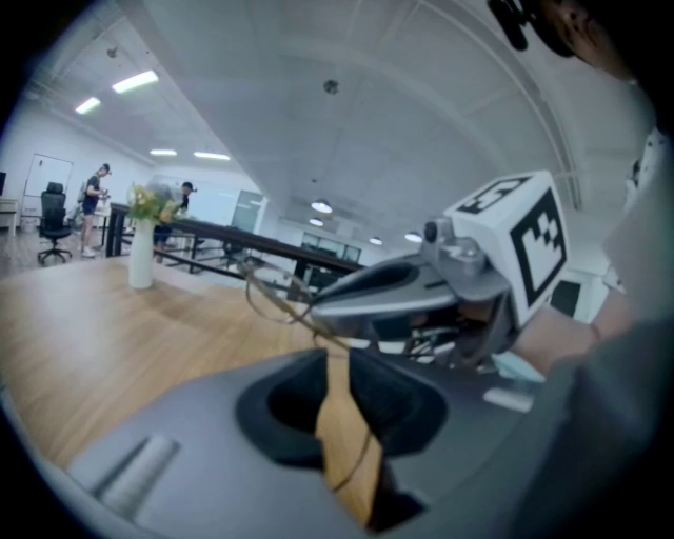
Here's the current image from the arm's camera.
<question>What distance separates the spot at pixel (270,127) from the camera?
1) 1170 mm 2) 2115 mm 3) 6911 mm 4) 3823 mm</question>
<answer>2</answer>
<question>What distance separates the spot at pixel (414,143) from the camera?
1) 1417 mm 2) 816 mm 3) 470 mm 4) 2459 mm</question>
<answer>4</answer>
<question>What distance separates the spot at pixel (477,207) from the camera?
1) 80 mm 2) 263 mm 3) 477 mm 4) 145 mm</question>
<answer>1</answer>
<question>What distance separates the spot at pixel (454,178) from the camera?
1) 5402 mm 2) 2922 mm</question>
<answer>2</answer>
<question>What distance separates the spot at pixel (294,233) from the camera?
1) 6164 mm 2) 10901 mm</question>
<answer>1</answer>
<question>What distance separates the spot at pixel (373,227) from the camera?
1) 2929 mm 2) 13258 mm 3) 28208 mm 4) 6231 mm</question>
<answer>4</answer>
